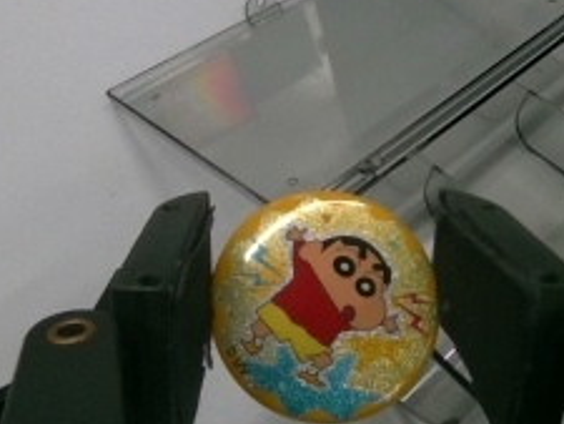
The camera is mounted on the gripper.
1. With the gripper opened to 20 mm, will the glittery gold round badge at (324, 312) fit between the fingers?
No
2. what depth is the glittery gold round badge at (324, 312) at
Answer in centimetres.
9.1 cm
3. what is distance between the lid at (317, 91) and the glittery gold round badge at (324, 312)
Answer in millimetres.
169 mm
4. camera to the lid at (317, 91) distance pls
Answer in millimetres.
245 mm
